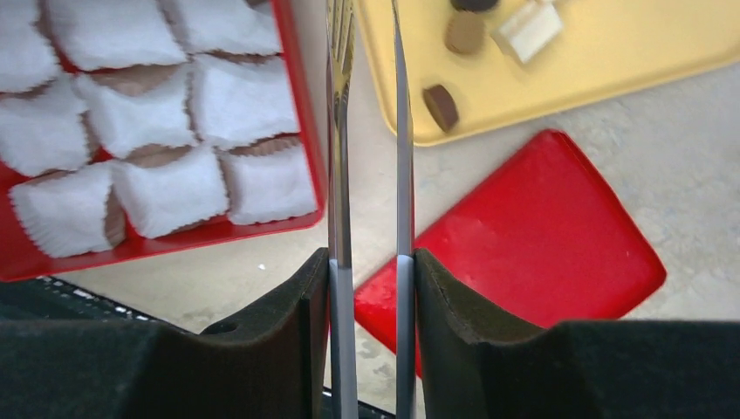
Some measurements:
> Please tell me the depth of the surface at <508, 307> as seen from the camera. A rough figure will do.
0.37 m
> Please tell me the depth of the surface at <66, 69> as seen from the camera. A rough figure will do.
0.27 m
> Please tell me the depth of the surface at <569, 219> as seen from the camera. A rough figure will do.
0.34 m
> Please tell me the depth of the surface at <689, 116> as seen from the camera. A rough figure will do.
0.32 m
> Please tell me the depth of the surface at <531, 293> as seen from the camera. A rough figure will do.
0.37 m
